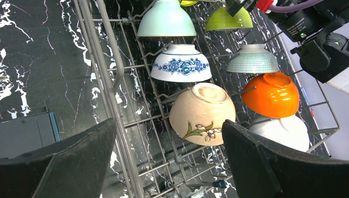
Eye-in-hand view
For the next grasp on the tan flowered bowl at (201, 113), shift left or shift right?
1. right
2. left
1
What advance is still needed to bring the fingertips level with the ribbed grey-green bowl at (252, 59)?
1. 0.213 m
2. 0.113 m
1
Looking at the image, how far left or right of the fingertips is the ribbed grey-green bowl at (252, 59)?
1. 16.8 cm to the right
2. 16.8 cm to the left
1
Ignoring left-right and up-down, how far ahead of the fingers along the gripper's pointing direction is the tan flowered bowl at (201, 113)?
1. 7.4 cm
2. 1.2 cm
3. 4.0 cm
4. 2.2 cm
1
